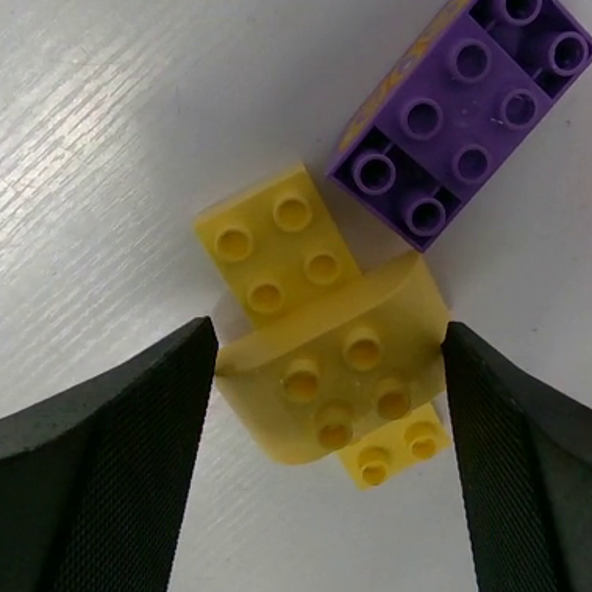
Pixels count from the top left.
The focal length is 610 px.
**Question:** If the yellow lego at [278, 250] were packed so it is in the same image column as the purple lego at [503, 50], would that mean pushing it right?
A: no B: yes
**Answer:** B

**Question:** From the camera's view, a person staring at the purple lego at [503, 50] hears 'look at the yellow lego at [278, 250]'. Which way do they turn, left or right?
A: left B: right
**Answer:** A

